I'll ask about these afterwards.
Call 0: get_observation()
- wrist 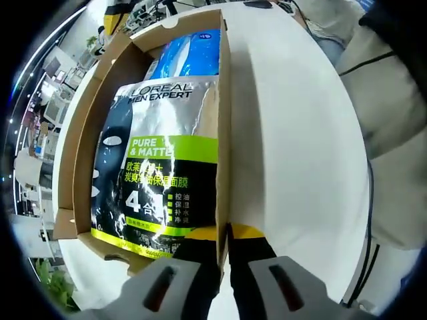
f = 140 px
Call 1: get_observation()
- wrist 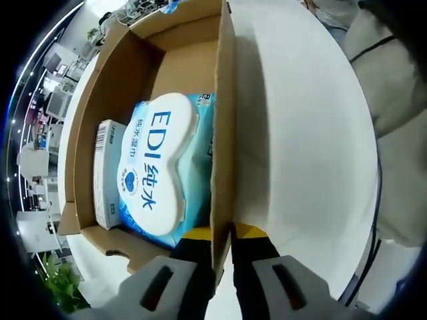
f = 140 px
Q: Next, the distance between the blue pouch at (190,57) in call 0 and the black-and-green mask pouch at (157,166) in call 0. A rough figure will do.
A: approx 12 cm
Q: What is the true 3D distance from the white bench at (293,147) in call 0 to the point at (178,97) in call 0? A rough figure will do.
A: Estimated: 13 cm.
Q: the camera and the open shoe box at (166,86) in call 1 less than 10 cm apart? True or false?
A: False.
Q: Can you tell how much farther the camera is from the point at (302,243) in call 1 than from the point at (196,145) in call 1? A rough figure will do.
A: Roughly 2 cm.
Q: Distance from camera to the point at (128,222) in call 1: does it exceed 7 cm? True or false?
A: True.
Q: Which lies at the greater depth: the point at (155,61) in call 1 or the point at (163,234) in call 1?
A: My answer is the point at (155,61) in call 1.
